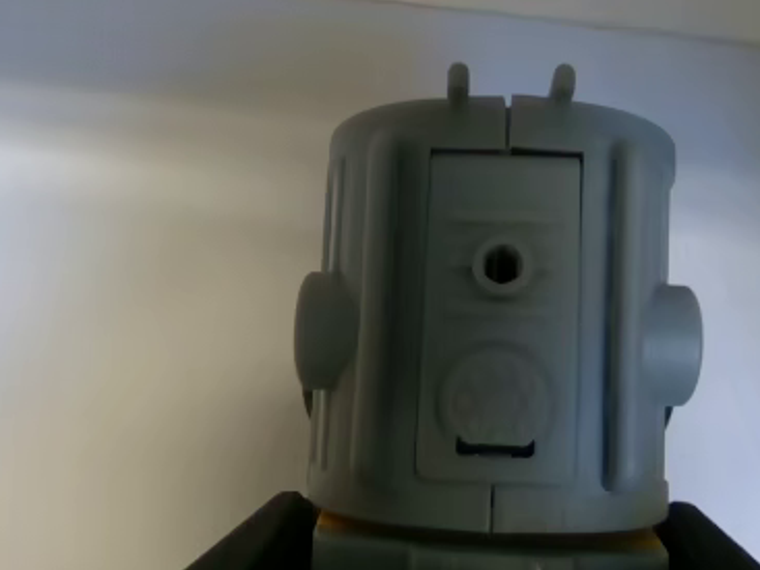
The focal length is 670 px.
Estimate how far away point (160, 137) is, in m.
0.180
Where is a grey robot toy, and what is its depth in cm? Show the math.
Pixel: (493, 316)
Endpoints: (305, 386), (694, 383)
Apparent size = sqrt((694 - 305)^2 + (386 - 383)^2) = 389 px
Physical size: about 4.6 cm
Distance from the camera = focal length * physical size / apparent size = 670 * 4.6 / 389 = 7.9 cm
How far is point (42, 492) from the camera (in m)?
0.146
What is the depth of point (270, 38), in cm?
19.1
